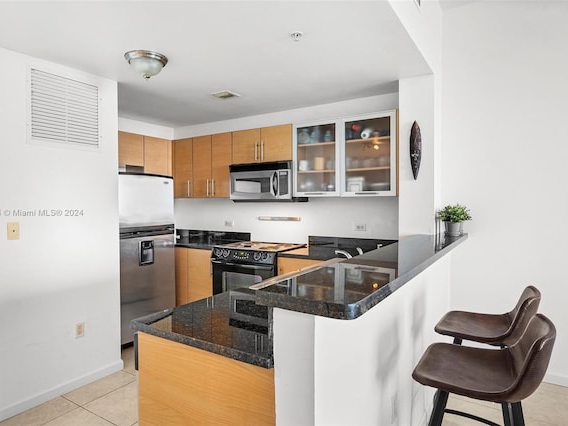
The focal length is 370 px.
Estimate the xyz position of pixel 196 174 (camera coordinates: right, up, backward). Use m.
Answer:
(-1.05, 0.46, -4.47)

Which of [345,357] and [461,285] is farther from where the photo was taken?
[461,285]

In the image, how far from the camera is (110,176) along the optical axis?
2951 millimetres

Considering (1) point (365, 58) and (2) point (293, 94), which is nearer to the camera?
(1) point (365, 58)

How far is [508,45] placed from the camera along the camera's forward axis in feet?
9.72

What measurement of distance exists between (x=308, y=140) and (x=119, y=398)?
2676 millimetres

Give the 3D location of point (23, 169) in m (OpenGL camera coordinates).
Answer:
(-1.73, 0.29, -2.44)

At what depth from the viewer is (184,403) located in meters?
1.36

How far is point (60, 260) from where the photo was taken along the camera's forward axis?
2651 mm

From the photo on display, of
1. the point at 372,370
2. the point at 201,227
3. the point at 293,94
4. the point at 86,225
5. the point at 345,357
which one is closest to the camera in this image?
the point at 345,357

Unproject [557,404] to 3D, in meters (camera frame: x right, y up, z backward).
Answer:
(1.86, -1.30, -2.59)

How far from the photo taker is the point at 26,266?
246cm

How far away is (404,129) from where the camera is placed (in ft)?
9.88

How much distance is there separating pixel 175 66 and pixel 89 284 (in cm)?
176

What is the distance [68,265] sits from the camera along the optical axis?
8.85 feet

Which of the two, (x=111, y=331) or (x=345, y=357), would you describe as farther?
(x=111, y=331)

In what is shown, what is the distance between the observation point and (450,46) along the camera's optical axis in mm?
3168

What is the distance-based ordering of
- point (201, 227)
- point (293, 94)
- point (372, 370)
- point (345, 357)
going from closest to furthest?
point (345, 357) → point (372, 370) → point (293, 94) → point (201, 227)

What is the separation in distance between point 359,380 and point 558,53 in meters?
2.91

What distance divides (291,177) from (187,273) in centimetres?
161

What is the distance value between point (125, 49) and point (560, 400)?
375 centimetres

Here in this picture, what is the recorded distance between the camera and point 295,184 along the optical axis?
12.3 ft

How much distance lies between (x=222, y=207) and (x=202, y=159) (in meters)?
0.66
